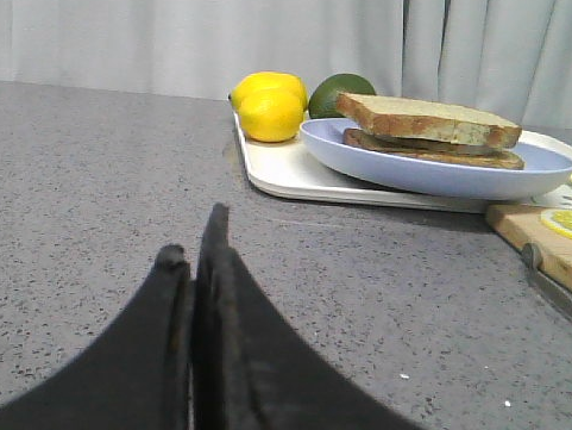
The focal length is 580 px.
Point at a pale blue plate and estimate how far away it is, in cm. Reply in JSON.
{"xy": [439, 173], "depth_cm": 41.2}
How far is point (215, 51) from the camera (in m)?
0.779
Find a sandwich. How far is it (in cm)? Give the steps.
Pixel: (397, 125)
Edge pixels: (356, 121), (516, 141)
Apparent span = sqrt((516 - 356)^2 + (141 - 121)^2) = 161 px
True span ≈ 13.2 cm
Depth = focal length * true span / apparent span = 580 * 13.2 / 161 = 47.6 cm
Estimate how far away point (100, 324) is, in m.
0.285
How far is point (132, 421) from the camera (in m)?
0.061
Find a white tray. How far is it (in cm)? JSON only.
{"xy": [281, 169], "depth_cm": 52.8}
